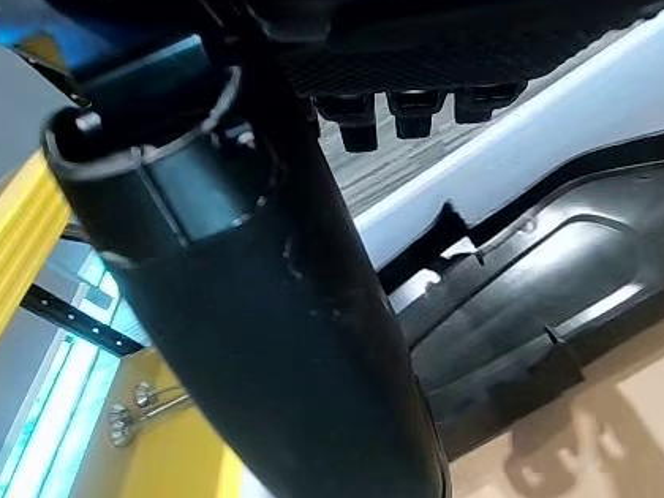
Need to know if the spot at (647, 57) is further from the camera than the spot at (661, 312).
yes
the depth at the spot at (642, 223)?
27.5 cm
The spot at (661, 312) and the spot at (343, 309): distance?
25.9 cm
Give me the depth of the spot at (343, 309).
6.7 cm
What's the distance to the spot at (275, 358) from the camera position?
6.5 cm
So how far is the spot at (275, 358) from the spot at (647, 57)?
33.4 cm
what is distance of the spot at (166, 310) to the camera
6.2 cm
